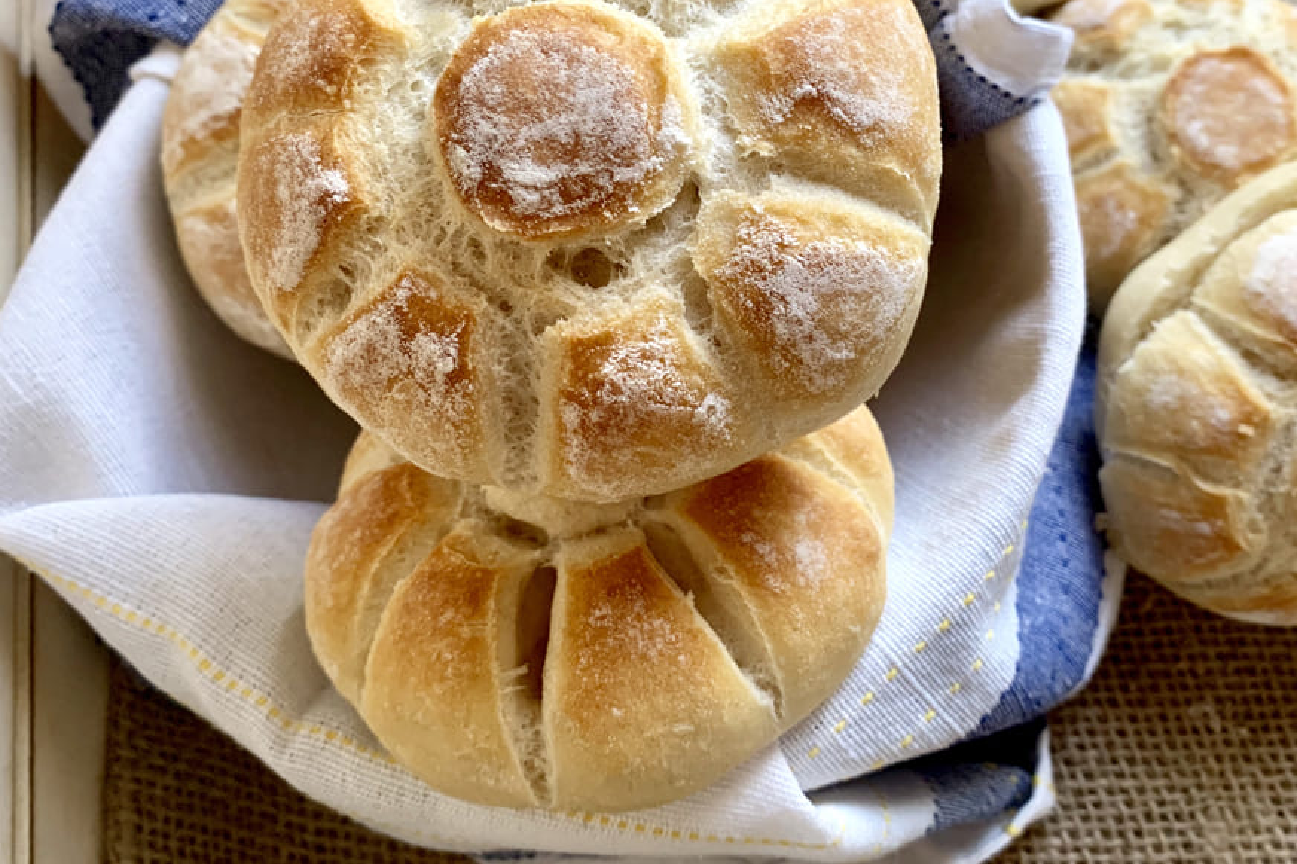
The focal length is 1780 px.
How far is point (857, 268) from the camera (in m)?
0.279
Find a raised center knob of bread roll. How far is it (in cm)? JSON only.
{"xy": [561, 121], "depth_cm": 27.2}
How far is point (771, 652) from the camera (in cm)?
32.2
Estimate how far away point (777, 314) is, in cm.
27.5
